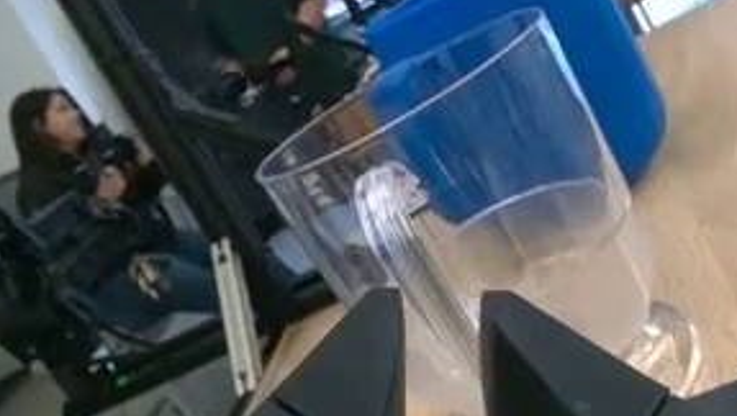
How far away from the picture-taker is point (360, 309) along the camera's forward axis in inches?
3.84

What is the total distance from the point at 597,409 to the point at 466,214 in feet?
0.305

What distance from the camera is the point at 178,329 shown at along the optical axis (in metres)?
0.930

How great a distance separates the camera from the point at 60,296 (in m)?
0.875

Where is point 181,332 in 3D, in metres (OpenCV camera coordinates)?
(-0.205, 0.136, 0.924)

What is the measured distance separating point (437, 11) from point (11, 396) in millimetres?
4832

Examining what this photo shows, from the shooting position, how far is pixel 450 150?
0.533 ft

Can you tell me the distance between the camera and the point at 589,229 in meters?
0.173

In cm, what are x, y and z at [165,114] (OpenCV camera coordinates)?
(-18.9, -8.8, 78.5)

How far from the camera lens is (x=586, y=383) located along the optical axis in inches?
3.11

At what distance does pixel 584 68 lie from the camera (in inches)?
11.29

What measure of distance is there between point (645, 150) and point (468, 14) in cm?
7.8

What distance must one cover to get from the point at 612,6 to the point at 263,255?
22.79 inches

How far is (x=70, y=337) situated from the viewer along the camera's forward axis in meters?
0.889

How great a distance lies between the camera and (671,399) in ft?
0.250

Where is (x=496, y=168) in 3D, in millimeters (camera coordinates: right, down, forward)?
(25, -8, 165)
